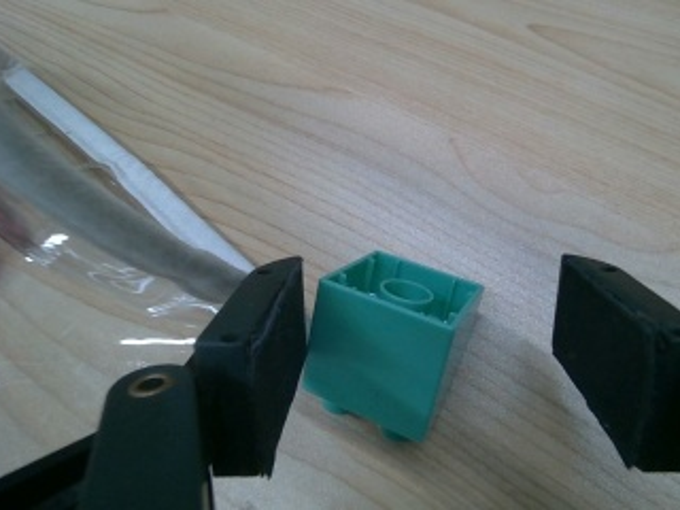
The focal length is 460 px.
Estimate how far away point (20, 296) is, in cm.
14.8
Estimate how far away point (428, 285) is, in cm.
9.9
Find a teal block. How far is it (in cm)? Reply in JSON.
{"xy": [396, 307], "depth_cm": 8.0}
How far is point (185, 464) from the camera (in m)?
0.05
